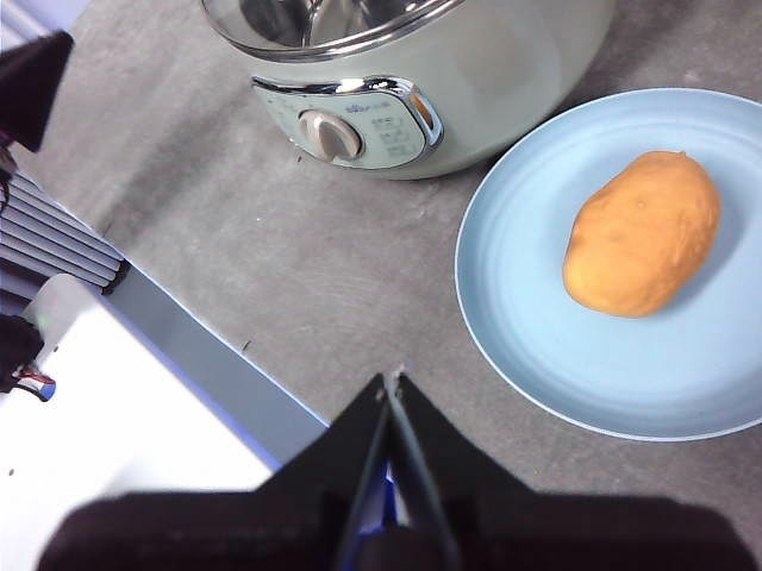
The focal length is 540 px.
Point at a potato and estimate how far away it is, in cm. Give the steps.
Position in the image: (644, 232)
Edges: (580, 303), (702, 169)
Size in pixels = √((702 − 580)² + (303 − 169)²) = 181 px
Actual size ≈ 8.7 cm
Distance = focal length × actual size ÷ size in pixels = 540 × 8.7 ÷ 181 = 26.0 cm
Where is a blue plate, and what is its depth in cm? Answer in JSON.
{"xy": [673, 374], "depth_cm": 27.5}
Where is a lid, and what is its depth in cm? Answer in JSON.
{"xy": [253, 30], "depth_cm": 32.1}
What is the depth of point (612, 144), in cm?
32.9
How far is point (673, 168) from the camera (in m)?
0.264
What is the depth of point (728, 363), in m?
0.267
